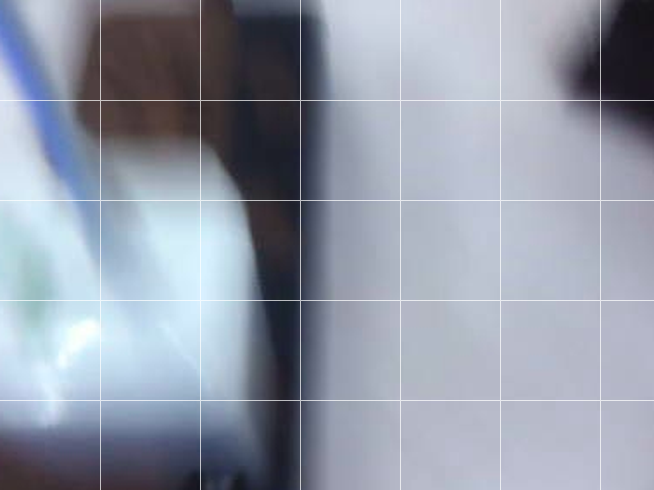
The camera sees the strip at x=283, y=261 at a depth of 193 mm.
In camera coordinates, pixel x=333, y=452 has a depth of 200 mm.
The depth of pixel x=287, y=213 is 197 mm.
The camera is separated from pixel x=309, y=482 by 196 mm.
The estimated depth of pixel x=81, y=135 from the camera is 202 mm.
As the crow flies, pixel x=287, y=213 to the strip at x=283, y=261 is 13 mm.
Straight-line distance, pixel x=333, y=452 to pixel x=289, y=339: 34 mm.
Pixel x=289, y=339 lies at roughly 187 mm from the camera.
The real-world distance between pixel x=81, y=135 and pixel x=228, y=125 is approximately 39 mm.
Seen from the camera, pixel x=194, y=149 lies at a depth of 202 mm.
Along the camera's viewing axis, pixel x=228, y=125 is 206 mm out.
